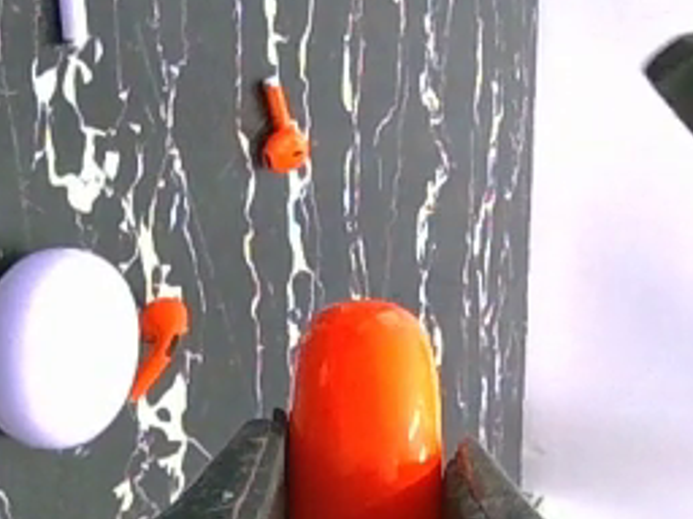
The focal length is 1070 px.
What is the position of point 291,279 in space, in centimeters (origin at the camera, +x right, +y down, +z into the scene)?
(-2.1, 0.8, 40.8)

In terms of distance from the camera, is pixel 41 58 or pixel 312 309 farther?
pixel 312 309

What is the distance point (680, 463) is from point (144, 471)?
0.598 meters

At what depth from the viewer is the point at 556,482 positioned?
0.858m

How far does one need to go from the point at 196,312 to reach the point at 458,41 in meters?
0.300

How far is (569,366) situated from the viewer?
827mm

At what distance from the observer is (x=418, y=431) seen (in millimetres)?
135

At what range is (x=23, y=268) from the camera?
250mm

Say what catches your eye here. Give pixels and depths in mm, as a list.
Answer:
- round red charging case (366, 466): 131 mm
- red earbud (158, 333): 310 mm
- purple round case (58, 347): 248 mm

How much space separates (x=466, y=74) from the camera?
23.79 inches

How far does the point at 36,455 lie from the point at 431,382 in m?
0.165

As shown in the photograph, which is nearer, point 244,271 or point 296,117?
point 244,271

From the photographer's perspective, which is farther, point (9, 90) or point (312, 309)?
point (312, 309)

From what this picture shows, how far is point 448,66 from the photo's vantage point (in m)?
0.571

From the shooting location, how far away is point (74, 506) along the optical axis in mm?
291

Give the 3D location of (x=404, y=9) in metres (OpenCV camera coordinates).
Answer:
(0.028, -0.117, 0.506)

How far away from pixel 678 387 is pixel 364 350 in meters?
0.715

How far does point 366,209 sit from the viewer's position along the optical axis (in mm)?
478
